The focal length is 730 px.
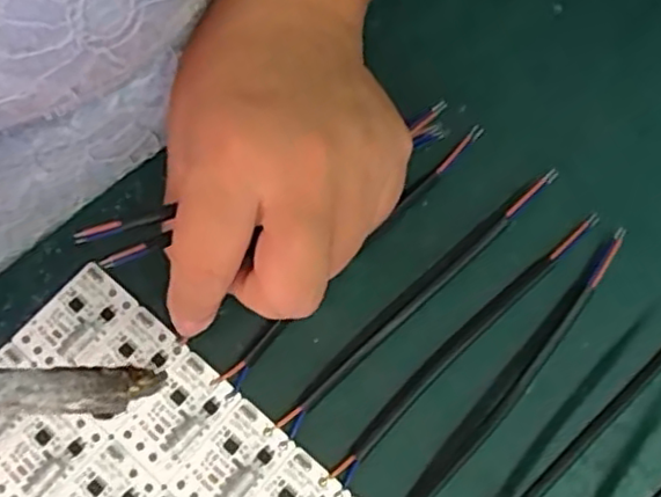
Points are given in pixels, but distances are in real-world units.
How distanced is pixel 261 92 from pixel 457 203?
0.102m

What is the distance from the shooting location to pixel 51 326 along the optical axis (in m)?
0.265

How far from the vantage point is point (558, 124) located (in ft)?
0.989

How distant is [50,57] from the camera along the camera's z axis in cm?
19.6

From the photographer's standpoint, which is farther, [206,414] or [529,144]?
[529,144]

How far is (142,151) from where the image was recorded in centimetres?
28.0

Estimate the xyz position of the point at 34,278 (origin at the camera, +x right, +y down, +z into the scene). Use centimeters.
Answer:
(-11.0, 1.1, 27.2)

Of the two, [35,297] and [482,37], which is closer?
[35,297]

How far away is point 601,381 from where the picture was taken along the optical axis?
0.884 feet

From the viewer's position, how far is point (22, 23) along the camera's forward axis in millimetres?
187

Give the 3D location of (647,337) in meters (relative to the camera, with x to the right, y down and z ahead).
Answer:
(0.119, 0.034, 0.273)

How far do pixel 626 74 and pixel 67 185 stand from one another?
23.3cm

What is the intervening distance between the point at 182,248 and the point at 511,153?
142 mm

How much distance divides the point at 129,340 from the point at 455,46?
17.8 cm

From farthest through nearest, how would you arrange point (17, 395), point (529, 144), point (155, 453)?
point (529, 144) > point (155, 453) > point (17, 395)

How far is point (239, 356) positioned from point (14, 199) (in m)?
0.098

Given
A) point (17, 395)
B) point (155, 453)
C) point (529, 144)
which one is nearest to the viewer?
point (17, 395)

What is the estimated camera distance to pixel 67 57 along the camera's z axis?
19.9cm

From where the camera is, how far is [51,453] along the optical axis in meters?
0.251

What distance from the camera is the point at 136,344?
10.41 inches

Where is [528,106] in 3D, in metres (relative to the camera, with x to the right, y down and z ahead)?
(0.082, -0.059, 0.301)

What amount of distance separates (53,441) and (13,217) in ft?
0.269

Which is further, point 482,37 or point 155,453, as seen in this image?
point 482,37
